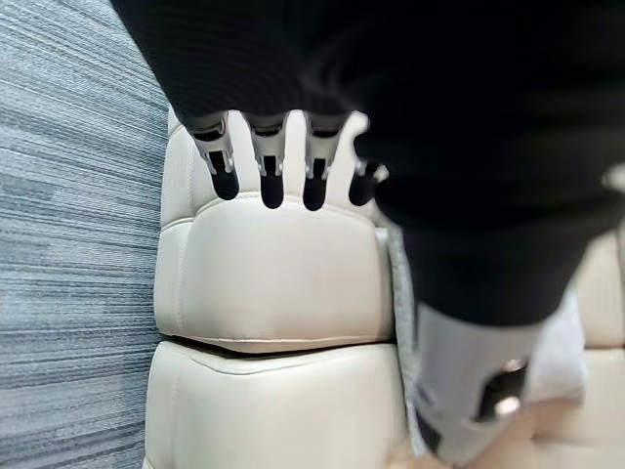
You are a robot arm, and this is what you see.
Is pixel (126, 433) out past 9 inches from the camera? Yes or no?
Yes.
How far is pixel (321, 149) from where the picture was taken? Give it in inches. Leave out the unit.
5.3
Which of pixel (166, 130) and pixel (233, 56) is the camera farther from?
pixel (166, 130)
Find the distance between pixel (396, 452) and the camera. Give it in inches. Leave out the unit.
18.6
Of pixel (31, 255) and pixel (258, 213), which is a longer way from the camera?
pixel (31, 255)
I'd like to know the distance between pixel (233, 56) and pixel (258, 213). Give it in inches. Leave out the unit.
13.2
